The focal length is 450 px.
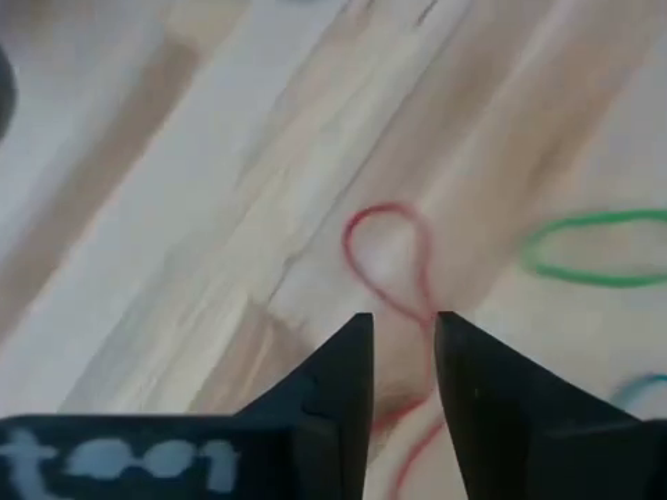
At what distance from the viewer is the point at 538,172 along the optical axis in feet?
0.611

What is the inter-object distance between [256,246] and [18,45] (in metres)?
0.184

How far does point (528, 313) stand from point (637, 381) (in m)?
0.047

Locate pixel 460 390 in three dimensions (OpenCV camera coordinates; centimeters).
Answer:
(2.4, 2.6, 8.2)

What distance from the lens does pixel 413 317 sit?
187 millimetres

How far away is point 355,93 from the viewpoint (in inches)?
8.31

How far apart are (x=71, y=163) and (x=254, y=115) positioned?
99mm

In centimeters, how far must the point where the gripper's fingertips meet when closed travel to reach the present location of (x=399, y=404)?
8.6

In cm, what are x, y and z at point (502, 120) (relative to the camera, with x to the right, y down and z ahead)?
(7.5, -5.7, 19.4)

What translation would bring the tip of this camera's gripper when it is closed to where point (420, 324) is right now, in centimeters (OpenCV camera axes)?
(1.8, 1.1, 7.8)

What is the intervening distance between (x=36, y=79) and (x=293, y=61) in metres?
0.143

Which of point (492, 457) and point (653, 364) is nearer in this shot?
point (492, 457)

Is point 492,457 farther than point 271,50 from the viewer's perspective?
No

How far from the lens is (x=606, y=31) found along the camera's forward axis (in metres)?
0.190

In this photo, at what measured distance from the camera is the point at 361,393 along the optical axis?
0.070 meters

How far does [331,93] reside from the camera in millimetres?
214

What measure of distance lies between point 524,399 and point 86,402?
21.2cm

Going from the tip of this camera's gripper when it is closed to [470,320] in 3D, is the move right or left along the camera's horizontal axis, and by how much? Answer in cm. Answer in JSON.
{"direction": "right", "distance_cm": 3.8}

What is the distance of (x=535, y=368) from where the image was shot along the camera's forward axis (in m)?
0.073

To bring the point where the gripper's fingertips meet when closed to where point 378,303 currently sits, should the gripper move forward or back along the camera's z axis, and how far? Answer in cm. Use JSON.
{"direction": "forward", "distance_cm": 8.3}

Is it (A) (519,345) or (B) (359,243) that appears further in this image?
(B) (359,243)

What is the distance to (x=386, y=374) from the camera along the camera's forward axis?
7.30 inches

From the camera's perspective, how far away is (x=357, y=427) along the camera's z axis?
6.6 cm

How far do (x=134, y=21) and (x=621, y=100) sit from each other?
244mm

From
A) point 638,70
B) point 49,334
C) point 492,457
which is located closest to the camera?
point 492,457

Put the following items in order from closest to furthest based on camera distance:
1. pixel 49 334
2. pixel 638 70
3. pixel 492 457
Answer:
pixel 492 457, pixel 638 70, pixel 49 334

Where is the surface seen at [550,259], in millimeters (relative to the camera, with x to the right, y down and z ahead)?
(90, 4, 179)
